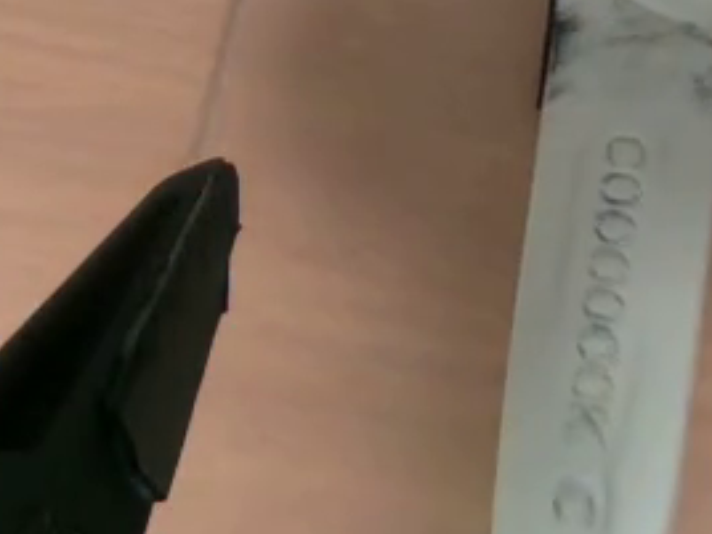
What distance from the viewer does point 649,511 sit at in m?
0.191

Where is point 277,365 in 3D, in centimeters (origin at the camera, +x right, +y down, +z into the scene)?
(-1.8, 2.4, 22.0)

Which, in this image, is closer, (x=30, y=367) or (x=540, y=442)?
(x=30, y=367)

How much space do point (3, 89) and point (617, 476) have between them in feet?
0.596

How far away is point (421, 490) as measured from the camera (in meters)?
0.211

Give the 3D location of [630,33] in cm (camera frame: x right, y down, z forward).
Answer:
(6.8, -5.8, 20.4)

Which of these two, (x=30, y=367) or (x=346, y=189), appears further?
(x=346, y=189)

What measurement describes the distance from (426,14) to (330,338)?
0.088m

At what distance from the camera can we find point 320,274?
0.727 ft

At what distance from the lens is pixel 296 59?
0.230m

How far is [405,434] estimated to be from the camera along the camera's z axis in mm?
214

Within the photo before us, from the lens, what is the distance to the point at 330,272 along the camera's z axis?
8.72 inches

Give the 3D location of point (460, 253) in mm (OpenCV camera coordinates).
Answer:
(27, -3, 218)

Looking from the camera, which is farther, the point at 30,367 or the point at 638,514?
the point at 638,514

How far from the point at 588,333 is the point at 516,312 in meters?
0.018

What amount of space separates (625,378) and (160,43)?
0.480 ft

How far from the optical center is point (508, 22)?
0.736ft

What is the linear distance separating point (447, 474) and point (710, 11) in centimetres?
13.0

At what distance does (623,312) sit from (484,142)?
5.7 cm

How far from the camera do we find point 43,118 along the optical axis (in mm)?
237

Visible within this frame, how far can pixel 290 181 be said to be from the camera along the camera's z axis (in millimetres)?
226
